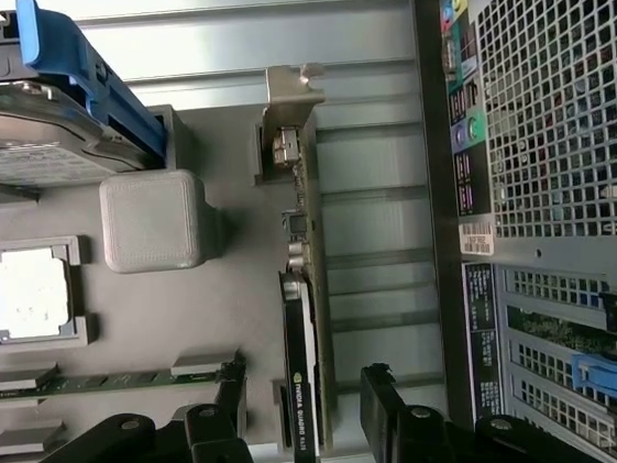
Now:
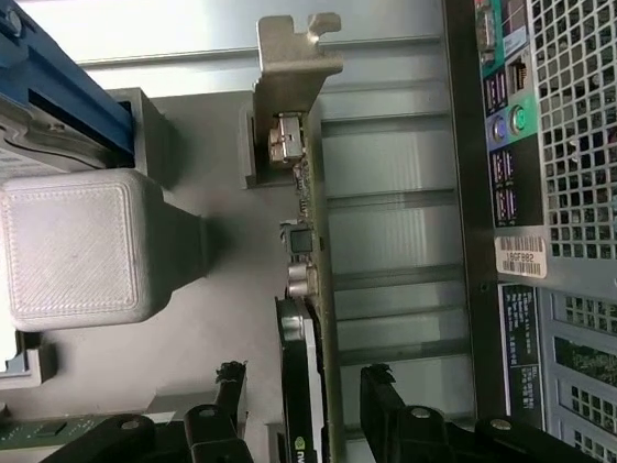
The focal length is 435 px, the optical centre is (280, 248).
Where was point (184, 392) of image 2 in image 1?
[202, 353]
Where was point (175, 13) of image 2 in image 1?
[195, 40]
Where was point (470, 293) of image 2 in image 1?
[438, 270]
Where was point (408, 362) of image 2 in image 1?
[390, 330]
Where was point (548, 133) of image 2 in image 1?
[492, 140]
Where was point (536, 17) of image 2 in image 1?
[483, 48]
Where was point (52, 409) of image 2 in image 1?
[95, 367]
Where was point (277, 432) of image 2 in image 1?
[280, 385]
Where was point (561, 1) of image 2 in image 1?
[498, 39]
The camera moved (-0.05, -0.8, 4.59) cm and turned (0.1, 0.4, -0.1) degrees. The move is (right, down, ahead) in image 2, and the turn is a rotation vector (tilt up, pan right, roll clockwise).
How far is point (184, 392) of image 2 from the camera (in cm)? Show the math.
In image 1: (202, 353)
Lens distortion: small
Without the rotation = (202, 353) rotated by (-0.1, -0.4, 0.1) degrees = (199, 354)
Shift in y = 354 - 392 = -38 px
Pixels from centre = 354 - 248 = 106 px
Depth = (focal length * move down - pixels from centre * move ahead) / shift = (435 * (-0.8) - 106 * 4.59) / (-38) = (-348 - 486.54) / (-38) = -834.54 / (-38) = 22.0 cm
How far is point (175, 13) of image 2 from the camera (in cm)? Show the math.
In image 1: (195, 40)
Lens distortion: small
Without the rotation = (195, 40) rotated by (-0.1, -0.4, 0.1) degrees = (192, 40)
Shift in y = 40 - 13 = 27 px
Pixels from centre = 40 - 248 = -208 px
Depth = (focal length * move down - pixels from centre * move ahead) / shift = (435 * (-0.8) - (-208) * 4.59) / 27 = (-348 - (-954.72)) / 27 = 606.72 / 27 = 22.5 cm
